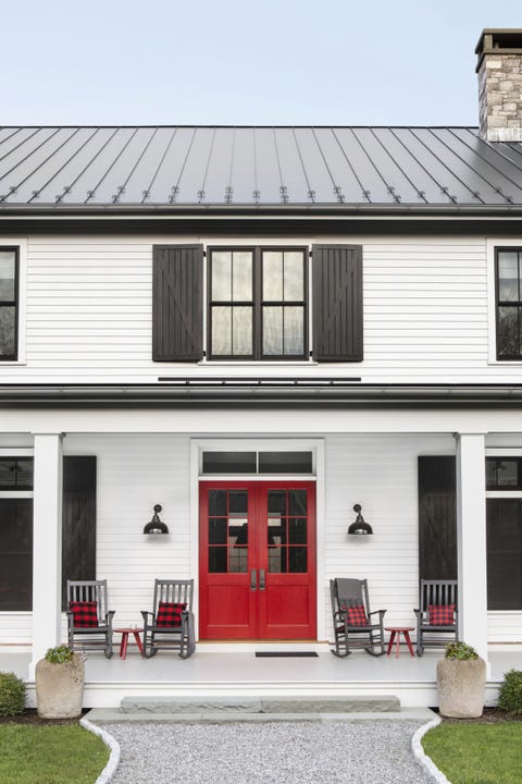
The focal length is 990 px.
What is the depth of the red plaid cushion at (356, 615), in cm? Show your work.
Opposite edges: (341, 611), (365, 611)
True size ≈ 30.2 cm
Size in the image = 365 - 341 = 24 px
Depth = focal length * true size / size in the image = 990 * 30.2 / 24 = 1245.8 cm
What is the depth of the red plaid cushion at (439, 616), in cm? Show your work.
Opposite edges: (428, 615), (454, 615)
True size ≈ 33.6 cm
Size in the image = 454 - 428 = 26 px
Depth = focal length * true size / size in the image = 990 * 33.6 / 26 = 1279.4 cm
